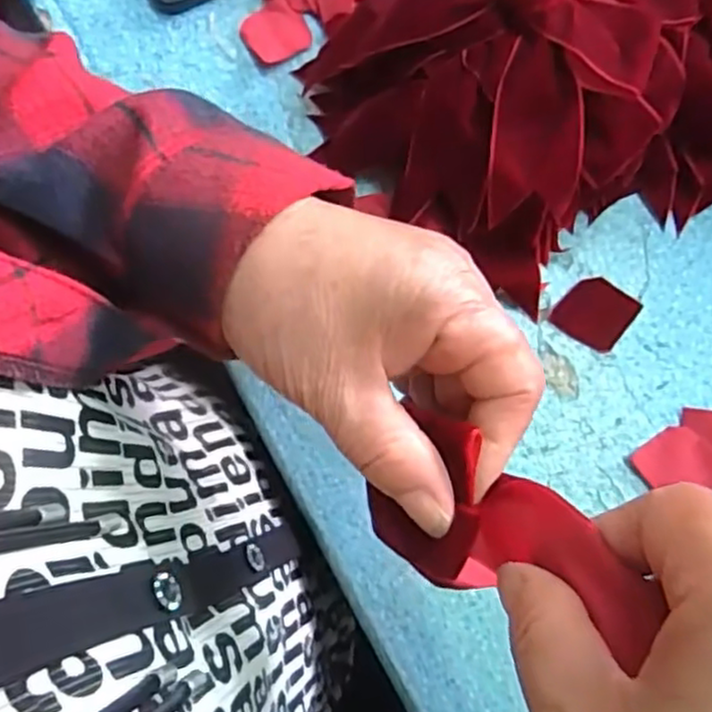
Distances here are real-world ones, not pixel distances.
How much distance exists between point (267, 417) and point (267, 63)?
0.626ft

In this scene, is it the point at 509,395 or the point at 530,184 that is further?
the point at 530,184

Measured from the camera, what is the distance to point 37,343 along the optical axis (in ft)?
0.624

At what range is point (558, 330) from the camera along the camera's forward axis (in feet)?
1.167

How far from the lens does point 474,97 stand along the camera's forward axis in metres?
0.320

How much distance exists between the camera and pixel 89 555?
206 millimetres

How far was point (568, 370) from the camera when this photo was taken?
351mm

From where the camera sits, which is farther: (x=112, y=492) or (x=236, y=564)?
(x=236, y=564)

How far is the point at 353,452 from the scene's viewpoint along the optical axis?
0.213 meters

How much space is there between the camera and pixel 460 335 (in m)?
0.206

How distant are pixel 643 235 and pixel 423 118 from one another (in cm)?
13.1

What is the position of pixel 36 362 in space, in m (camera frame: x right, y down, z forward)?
(-0.087, 0.002, 0.191)

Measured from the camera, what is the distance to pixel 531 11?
296mm

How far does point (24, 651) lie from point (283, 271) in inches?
4.56

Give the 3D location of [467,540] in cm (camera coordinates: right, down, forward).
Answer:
(3.4, 5.6, 21.6)

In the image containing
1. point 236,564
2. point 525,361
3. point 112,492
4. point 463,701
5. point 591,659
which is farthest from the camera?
point 463,701

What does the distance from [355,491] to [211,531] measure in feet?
0.259

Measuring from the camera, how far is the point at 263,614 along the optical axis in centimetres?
28.6

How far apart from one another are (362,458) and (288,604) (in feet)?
0.456

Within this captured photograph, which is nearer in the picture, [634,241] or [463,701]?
[463,701]

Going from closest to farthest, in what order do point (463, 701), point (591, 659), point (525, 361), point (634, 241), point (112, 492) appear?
point (591, 659)
point (525, 361)
point (112, 492)
point (463, 701)
point (634, 241)

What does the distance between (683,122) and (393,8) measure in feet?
0.484

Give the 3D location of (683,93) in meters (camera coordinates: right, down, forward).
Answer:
(0.152, -0.121, 0.327)
